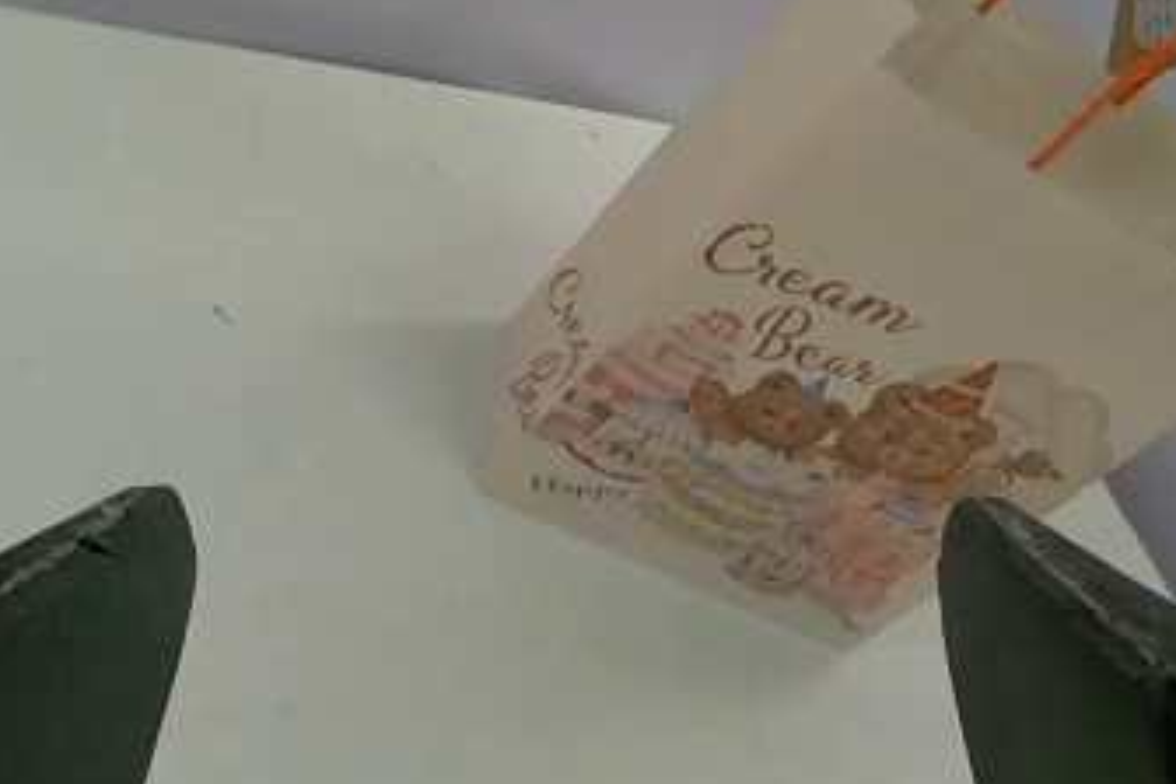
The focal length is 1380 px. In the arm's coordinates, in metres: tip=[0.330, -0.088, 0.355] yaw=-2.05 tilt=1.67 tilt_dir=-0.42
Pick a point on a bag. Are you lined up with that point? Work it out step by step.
Bag: pixel (894, 288)
Spot straight below the gripper: below the picture
Gap right in the picture ≈ 0.204 m
Gap up in the picture ≈ 0.287 m
Picture right, in the arm's axes = (cos(yaw), sin(yaw)) = (cos(-2.05), sin(-2.05)) = (-0.461, -0.887)
Picture up, in the arm's axes = (-sin(yaw), cos(yaw)) = (0.887, -0.461)
Move = gap right * picture right + gap up * picture up = 0.204 * (-0.461, -0.887) + 0.287 * (0.887, -0.461) = (0.161, -0.313) m
New position = tip + move = (0.330, -0.088) + (0.161, -0.313) = (0.491, -0.401) m
Length of the move = sqrt(0.161^2 + (-0.313)^2) = 0.352 m
Lined up (within 0.02 m)? 0.352 >= 0.02, so no
